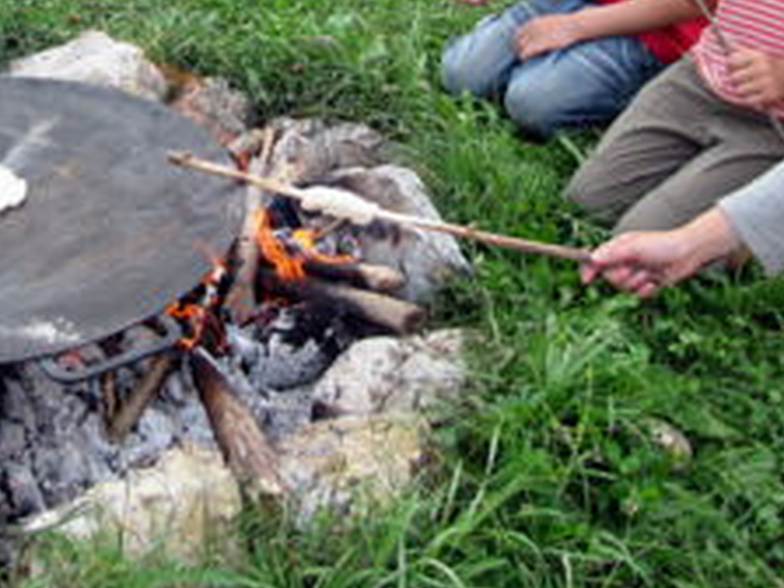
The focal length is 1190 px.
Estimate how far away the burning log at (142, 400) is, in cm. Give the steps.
Edges: (175, 347), (110, 439)
Real size ≈ 20.7 cm
Size in the image = √((175 - 110)² + (439 - 347)²) = 113 px
Distance from the camera = focal length · real size / size in the image = 1190 · 20.7 / 113 = 218.0 cm
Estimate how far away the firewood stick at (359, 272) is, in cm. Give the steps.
Edges: (303, 262), (403, 282)
Real size ≈ 21.2 cm
Size in the image = √((403 - 303)² + (282 - 262)²) = 102 px
Distance from the camera = focal length · real size / size in the image = 1190 · 21.2 / 102 = 247.3 cm
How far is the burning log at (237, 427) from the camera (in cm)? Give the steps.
Edges: (194, 358), (274, 496)
Real size ≈ 28.3 cm
Size in the image = √((274 - 194)² + (496 - 358)²) = 160 px
Distance from the camera = focal length · real size / size in the image = 1190 · 28.3 / 160 = 210.5 cm
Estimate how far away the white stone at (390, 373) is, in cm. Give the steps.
Edges: (320, 377), (471, 374)
Real size ≈ 27.9 cm
Size in the image = √((471 - 320)² + (377 - 374)²) = 151 px
Distance from the camera = focal length · real size / size in the image = 1190 · 27.9 / 151 = 219.9 cm
